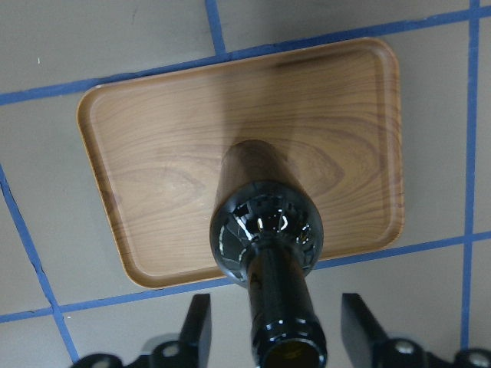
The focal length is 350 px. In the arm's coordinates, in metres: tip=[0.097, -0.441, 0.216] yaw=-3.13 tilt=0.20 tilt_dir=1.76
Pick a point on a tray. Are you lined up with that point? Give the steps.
Tray: at (323, 103)
Where the gripper would land: (275, 312)
Error right in the image ≈ 0.071 m
Error up in the image ≈ 0.074 m
Image right, in the arm's axes = (cos(yaw), sin(yaw)) = (cos(-3.13), sin(-3.13)) = (-1.000, -0.012)
Image up, in the arm's axes = (-sin(yaw), cos(yaw)) = (0.012, -1.000)
Move = error right · image right + error up · image up = 0.071 · (-1.000, -0.012) + 0.074 · (0.012, -1.000) = (-0.070, -0.075) m
New position = tip + move = (0.097, -0.441) + (-0.070, -0.075) = (0.027, -0.516) m
Distance to move = √((-0.070)² + (-0.075)²) = 0.103 m
Lined up (within 0.02 m)? 0.103 ≥ 0.02, so no
